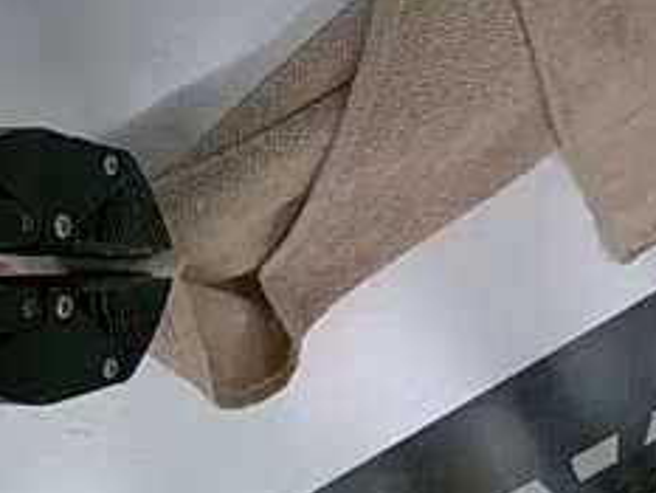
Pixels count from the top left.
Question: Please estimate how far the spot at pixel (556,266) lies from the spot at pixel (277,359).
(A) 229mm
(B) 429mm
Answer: A

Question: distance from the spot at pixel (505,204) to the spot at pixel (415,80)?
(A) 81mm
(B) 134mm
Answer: B

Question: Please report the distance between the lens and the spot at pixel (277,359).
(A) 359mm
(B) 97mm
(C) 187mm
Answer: A

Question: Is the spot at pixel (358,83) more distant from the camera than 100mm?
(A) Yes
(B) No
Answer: A

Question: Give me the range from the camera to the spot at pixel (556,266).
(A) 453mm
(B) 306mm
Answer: A

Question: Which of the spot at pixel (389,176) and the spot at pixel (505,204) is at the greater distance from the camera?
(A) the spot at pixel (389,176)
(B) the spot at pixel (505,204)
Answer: B

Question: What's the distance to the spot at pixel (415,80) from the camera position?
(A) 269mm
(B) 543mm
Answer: A

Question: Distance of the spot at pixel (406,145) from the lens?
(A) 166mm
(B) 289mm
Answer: B

